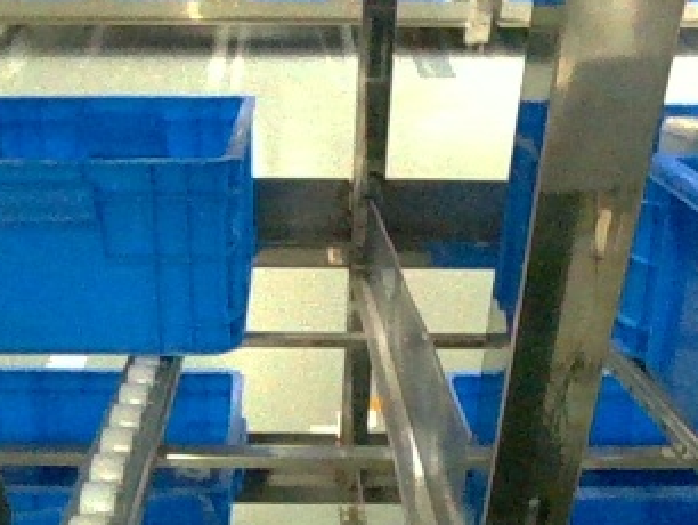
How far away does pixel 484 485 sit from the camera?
40.4 cm

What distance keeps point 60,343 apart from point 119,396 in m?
0.083

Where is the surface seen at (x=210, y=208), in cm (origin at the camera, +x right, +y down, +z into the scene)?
(-10.7, -4.1, 70.8)

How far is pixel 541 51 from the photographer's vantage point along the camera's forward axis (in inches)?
12.21

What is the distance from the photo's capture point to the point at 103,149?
108.5 centimetres

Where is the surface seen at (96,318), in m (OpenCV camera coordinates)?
(-0.202, 0.045, 0.726)

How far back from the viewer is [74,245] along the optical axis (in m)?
0.704

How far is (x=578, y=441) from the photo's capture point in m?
0.374

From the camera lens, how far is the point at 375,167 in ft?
3.577

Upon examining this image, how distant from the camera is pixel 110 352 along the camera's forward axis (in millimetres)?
739

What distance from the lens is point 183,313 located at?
0.735m

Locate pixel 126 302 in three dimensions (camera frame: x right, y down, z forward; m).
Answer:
(-0.177, 0.032, 0.725)

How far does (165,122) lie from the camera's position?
3.522ft
